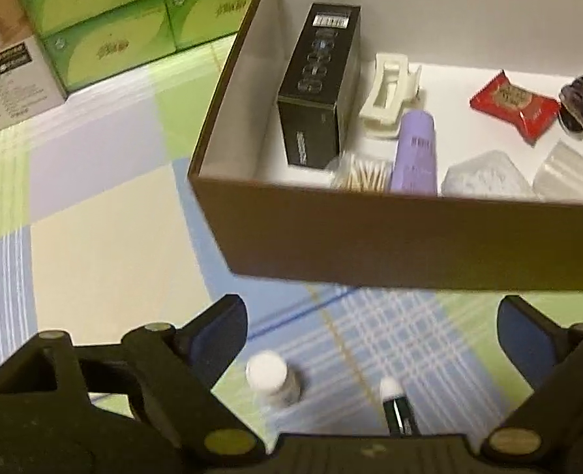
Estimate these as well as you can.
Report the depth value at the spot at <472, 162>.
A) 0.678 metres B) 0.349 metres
B)
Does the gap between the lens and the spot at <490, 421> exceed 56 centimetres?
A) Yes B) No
B)
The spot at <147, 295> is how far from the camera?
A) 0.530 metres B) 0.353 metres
B)
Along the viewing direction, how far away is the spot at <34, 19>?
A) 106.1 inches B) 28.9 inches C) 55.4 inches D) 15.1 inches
D)
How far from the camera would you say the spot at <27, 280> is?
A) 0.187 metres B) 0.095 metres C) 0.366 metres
C)
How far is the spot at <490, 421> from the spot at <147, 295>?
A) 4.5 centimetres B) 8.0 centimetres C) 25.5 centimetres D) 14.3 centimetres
C)
